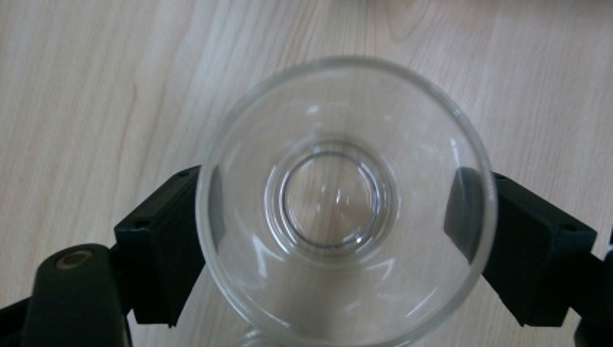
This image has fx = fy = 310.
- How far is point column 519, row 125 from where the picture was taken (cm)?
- 15.7 cm
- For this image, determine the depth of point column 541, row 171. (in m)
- 0.156 m
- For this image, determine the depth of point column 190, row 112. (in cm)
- 16.5 cm
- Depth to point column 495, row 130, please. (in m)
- 0.158 m
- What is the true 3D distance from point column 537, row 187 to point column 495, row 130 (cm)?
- 3.5 cm
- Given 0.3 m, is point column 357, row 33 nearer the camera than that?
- yes
